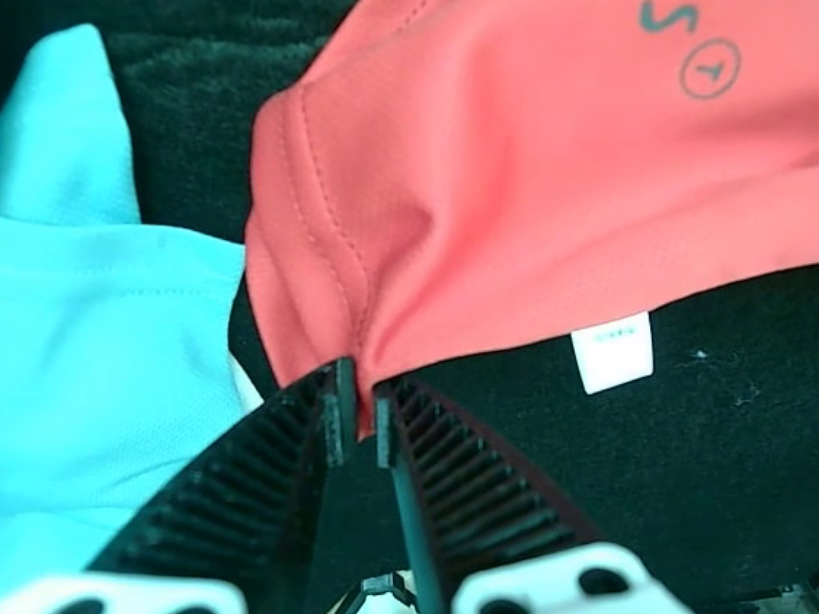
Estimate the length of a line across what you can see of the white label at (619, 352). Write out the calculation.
Real size ~ 2.4 cm
Opposite edges: (578, 363), (652, 344)
Apparent size = sqrt((652 - 578)**2 + (363 - 344)**2) = 76 px
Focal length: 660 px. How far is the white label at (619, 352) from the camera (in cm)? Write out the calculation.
Depth = focal length * real size / apparent size = 660 * 2.4 / 76 = 20.8 cm
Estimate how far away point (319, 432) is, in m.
0.116
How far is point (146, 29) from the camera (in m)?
0.161
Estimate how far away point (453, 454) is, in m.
0.105
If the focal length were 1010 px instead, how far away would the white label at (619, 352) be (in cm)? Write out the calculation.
Depth = focal length * real size / apparent size = 1010 * 2.4 / 76 = 31.9 cm
